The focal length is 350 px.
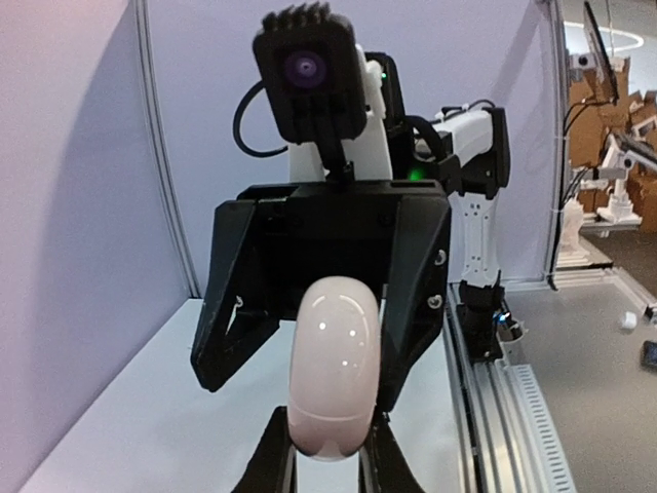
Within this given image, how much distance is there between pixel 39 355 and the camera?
18.54 inches

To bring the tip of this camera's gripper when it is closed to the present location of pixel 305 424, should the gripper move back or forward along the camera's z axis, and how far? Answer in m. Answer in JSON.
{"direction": "back", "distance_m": 0.025}

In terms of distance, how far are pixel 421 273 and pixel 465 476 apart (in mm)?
450

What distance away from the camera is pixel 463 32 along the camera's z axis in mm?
654

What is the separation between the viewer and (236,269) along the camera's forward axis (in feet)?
0.44

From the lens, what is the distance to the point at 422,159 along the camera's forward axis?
261 millimetres

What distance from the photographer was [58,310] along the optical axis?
53.3 cm

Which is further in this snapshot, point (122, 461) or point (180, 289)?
point (180, 289)

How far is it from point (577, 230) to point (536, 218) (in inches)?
14.68

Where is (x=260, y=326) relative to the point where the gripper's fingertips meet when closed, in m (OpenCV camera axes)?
(-0.031, -0.013, 0.067)

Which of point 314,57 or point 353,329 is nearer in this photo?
point 353,329

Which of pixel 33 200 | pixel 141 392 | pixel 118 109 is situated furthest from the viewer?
pixel 118 109

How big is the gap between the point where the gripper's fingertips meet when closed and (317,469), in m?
0.44

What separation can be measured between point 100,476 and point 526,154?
3.585 ft

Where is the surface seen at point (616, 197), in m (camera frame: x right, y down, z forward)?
(1.140, -0.171, 1.037)

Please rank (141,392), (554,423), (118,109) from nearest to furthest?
(554,423)
(141,392)
(118,109)

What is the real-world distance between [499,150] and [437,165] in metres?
0.26

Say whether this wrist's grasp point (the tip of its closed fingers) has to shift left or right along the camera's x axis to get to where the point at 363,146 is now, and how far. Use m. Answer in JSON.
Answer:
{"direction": "right", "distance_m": 0.020}

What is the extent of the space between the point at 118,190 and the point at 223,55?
417 millimetres

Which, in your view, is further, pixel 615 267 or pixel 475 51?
pixel 615 267

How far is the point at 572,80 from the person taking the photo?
620mm

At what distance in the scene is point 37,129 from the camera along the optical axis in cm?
48.4

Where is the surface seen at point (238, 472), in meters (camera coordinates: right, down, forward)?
(-0.130, 0.347, 0.435)

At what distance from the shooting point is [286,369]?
659 millimetres

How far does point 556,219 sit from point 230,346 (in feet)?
2.90

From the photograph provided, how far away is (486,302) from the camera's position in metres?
0.60

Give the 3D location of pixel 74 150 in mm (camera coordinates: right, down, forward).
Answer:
(-526, -190, 587)
